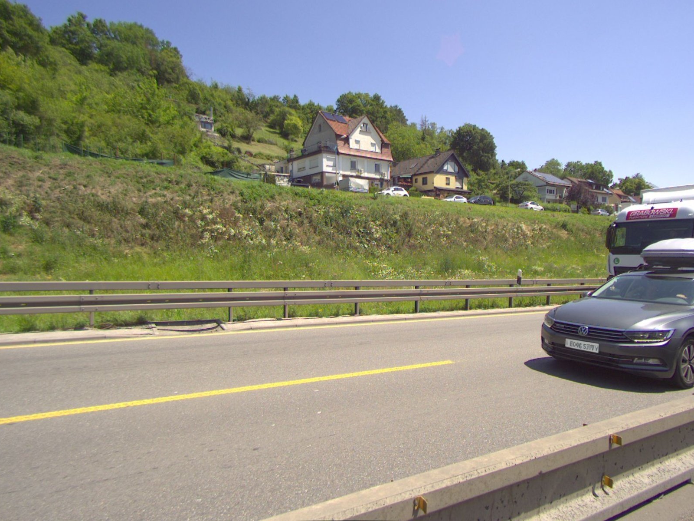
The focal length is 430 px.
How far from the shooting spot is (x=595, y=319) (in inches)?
251

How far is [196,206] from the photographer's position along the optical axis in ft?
71.6

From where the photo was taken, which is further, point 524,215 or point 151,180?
point 524,215

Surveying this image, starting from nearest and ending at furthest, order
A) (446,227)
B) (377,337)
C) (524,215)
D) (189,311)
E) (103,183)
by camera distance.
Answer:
1. (377,337)
2. (189,311)
3. (103,183)
4. (446,227)
5. (524,215)

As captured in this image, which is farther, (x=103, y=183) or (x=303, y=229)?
(x=303, y=229)

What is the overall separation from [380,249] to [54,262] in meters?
16.4

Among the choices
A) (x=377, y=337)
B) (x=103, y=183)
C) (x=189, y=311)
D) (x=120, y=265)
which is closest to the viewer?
(x=377, y=337)

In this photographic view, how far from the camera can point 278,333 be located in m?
8.24

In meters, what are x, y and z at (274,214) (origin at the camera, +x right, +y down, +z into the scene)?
(-4.17, -2.52, 24.62)

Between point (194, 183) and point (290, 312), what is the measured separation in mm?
16148

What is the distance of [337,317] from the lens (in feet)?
32.8

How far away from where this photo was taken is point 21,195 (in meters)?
17.3

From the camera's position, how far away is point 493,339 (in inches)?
312

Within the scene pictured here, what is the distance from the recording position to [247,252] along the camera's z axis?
1877 centimetres

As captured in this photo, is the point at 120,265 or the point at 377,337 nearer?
the point at 377,337

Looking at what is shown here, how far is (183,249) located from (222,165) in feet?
90.4

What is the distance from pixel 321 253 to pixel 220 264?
17.1ft

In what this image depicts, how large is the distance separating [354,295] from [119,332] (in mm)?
5308

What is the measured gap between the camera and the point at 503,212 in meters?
47.2

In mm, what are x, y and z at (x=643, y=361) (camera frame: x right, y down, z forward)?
(4541, 1482, 6485)

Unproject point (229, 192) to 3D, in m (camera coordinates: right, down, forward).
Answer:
(-6.86, -3.83, 25.11)

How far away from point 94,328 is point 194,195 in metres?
16.2

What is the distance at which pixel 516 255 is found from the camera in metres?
36.7
